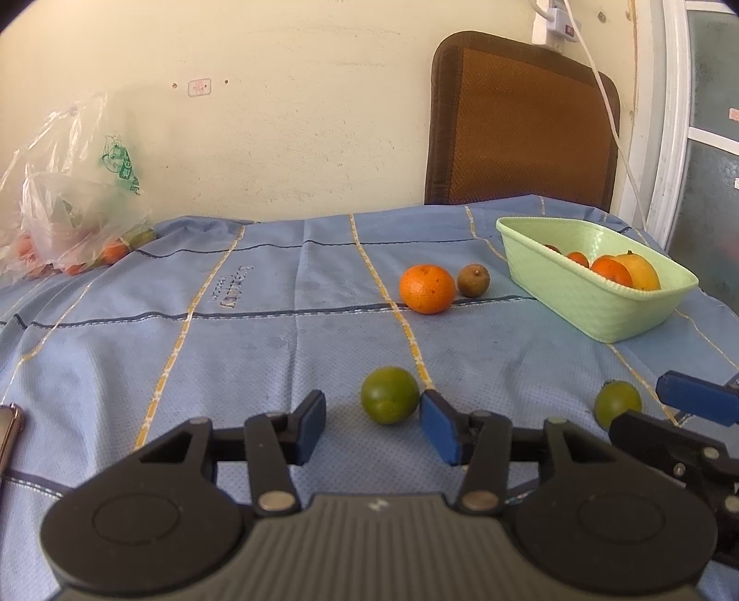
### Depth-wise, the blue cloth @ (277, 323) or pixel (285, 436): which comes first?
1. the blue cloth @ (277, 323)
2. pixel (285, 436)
2

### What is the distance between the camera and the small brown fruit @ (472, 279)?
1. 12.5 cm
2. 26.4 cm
2

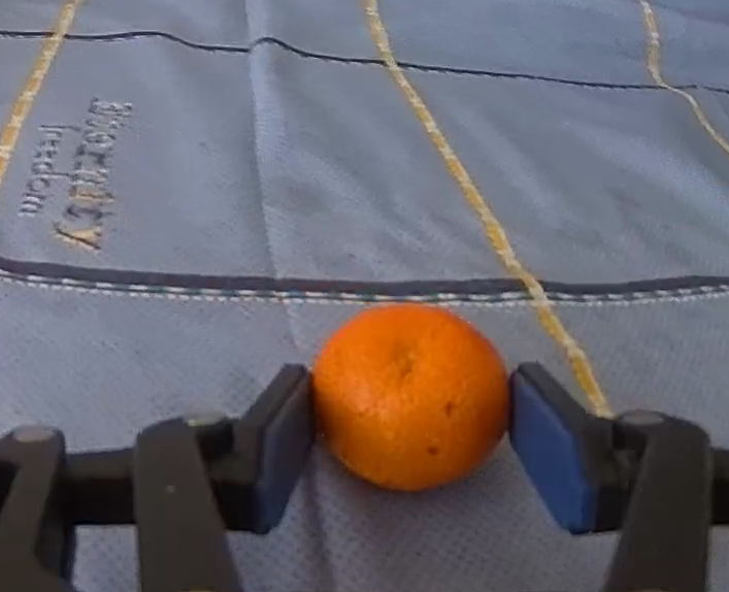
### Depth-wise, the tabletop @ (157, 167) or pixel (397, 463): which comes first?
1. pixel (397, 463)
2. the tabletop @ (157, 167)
1

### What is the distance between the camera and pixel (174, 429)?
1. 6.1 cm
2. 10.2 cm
2

